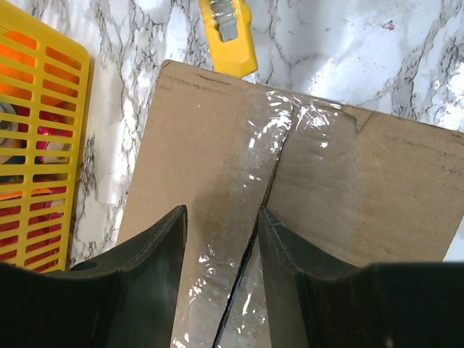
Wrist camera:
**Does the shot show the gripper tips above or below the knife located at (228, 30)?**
below

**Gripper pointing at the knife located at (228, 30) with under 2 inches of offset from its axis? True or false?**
false

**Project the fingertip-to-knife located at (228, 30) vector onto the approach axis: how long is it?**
approximately 2.3 inches

